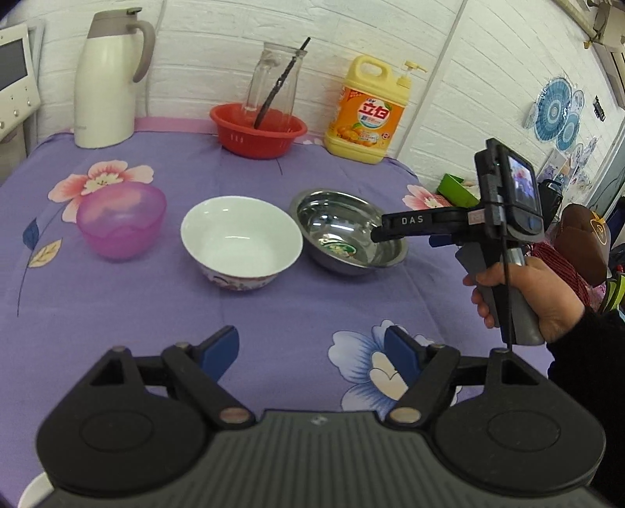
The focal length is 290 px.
- Rebuilding this photo as paper cutout layers, should the white thermos jug be placed behind the yellow detergent bottle @ (372, 103)?
- No
- Which side of the yellow detergent bottle @ (372, 103) needs a block so the white thermos jug can't slide sideways into it, right or left, from the camera's view?
- Left
- Suppose the white thermos jug stays put and the yellow detergent bottle @ (372, 103) gets nudged toward it. Seen from the camera, does the yellow detergent bottle @ (372, 103) slide left or right?
- Left
- Moving sideways at a steady speed, the green box @ (450, 187) would exit the picture slowest by heading which way, left or right?
- Left
